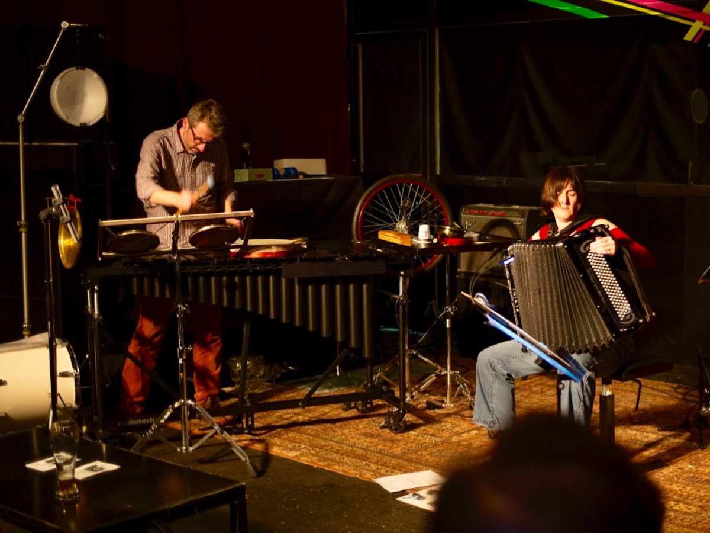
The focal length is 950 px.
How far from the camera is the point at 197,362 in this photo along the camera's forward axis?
516cm

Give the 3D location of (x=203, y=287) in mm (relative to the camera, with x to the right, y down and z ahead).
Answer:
(-728, 101, 4543)

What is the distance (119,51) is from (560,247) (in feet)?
10.5

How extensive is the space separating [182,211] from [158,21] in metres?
1.84

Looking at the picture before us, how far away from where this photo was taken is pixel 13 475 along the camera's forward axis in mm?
3092

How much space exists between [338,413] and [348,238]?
153cm

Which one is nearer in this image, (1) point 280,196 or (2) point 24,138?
(2) point 24,138

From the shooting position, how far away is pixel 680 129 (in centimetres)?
594

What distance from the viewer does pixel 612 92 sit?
20.5 feet

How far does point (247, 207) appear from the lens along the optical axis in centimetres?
606

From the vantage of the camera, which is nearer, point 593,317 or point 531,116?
point 593,317

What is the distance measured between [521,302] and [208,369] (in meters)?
1.85

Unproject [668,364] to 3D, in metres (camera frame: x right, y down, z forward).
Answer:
(1.50, 0.47, 4.53)

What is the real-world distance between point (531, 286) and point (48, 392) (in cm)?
229

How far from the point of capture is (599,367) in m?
4.22

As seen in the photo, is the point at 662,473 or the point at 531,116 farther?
the point at 531,116

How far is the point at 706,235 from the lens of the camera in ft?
19.3

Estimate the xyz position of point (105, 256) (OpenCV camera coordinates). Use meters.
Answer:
(-1.16, -0.05, 4.41)

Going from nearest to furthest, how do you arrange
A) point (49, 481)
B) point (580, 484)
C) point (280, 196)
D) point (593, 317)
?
point (580, 484) < point (49, 481) < point (593, 317) < point (280, 196)

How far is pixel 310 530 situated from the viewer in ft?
12.3

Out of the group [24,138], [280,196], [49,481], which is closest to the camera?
[49,481]

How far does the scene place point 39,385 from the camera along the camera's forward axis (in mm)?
4430

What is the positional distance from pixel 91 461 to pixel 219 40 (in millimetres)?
3943
